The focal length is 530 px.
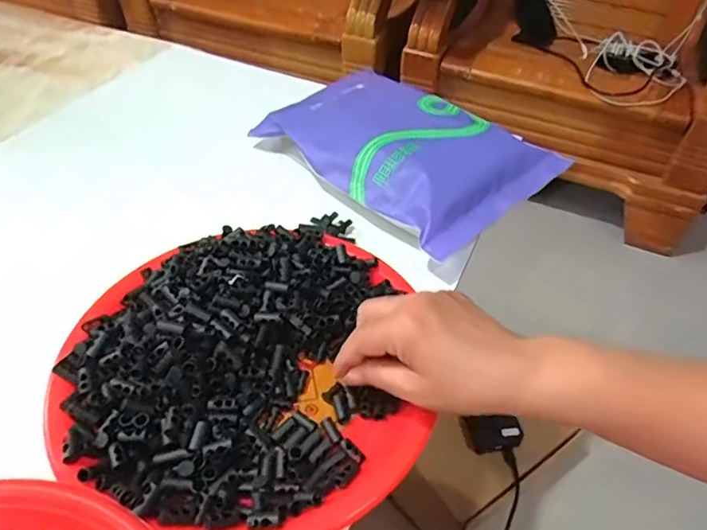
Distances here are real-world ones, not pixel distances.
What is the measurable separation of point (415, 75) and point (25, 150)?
87.6 cm

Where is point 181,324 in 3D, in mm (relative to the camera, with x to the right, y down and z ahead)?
(-115, 40, 365)

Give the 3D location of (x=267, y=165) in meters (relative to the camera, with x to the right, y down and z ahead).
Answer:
(-0.096, -0.111, 0.605)

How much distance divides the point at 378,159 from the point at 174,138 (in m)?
0.282

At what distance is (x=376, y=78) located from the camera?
62.6cm

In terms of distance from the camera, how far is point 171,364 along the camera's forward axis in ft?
1.152

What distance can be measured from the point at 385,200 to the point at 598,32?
128.7 centimetres

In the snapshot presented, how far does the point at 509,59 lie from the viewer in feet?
4.056

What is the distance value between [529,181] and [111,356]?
1.302 ft

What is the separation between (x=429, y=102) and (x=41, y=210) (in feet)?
1.434

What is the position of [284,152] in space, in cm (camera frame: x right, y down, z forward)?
(-7.7, -12.7, 60.6)

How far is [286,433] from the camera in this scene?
35.5 centimetres

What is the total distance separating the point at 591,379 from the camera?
28.9 cm

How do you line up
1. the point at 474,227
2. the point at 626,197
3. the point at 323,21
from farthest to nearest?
the point at 323,21
the point at 626,197
the point at 474,227

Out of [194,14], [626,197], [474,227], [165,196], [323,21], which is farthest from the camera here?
[323,21]

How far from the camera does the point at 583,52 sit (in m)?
1.313

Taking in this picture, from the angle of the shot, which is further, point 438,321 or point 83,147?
point 83,147

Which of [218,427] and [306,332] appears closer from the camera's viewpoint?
[218,427]

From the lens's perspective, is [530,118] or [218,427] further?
[530,118]

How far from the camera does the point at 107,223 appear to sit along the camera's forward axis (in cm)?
60.9

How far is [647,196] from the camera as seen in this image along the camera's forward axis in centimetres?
115.5

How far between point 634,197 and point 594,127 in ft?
0.621

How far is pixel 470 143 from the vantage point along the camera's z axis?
1.726 feet
